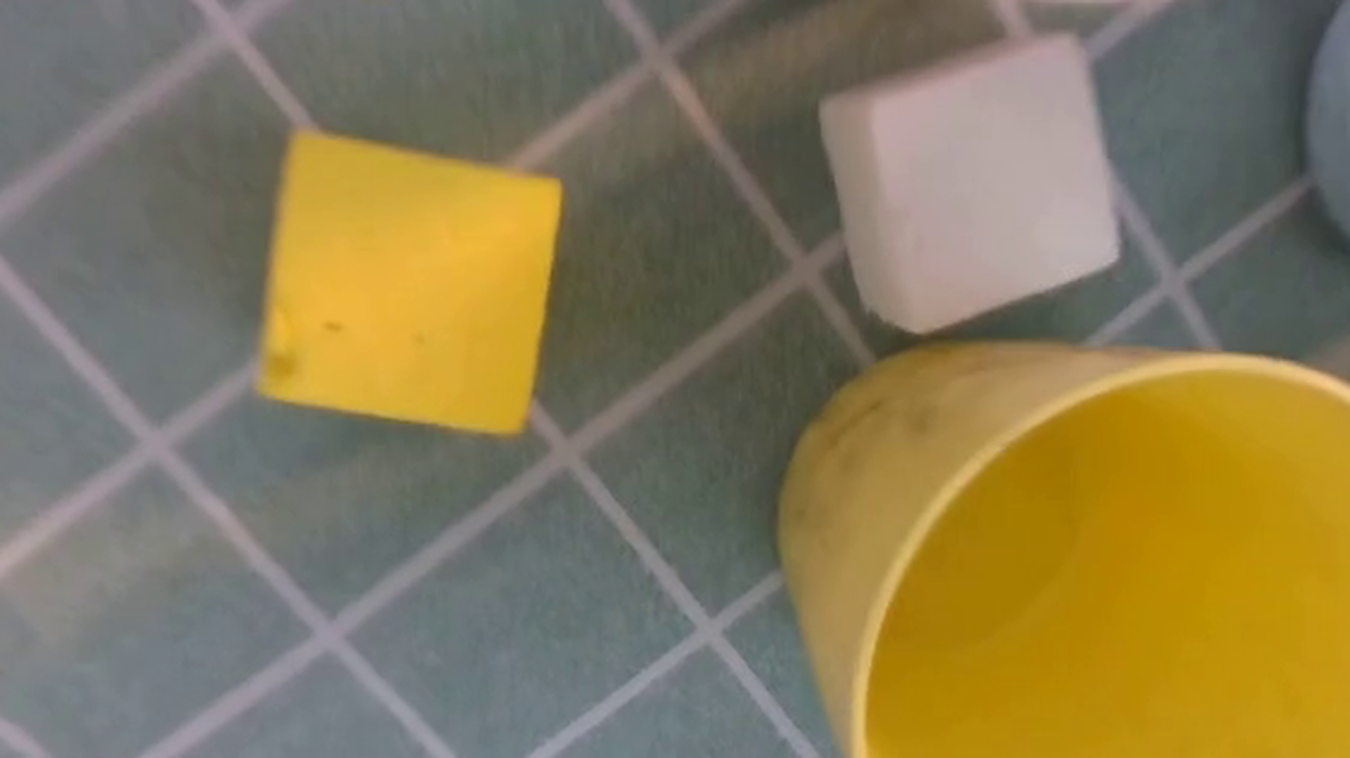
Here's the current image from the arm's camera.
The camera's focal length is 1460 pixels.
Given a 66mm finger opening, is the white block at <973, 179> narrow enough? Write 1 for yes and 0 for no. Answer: 1
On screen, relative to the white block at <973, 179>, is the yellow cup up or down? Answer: Down
